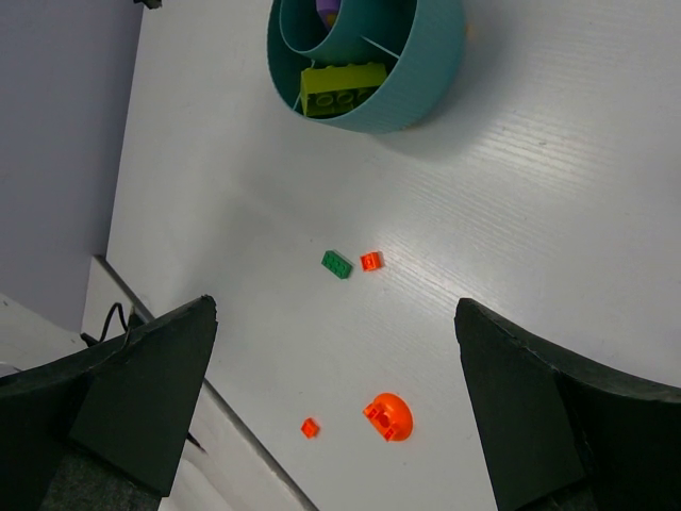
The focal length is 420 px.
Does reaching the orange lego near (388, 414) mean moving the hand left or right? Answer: Confirmed: right.
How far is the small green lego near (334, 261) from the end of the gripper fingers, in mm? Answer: 286 mm in a straight line.
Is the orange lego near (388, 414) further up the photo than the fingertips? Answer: No.
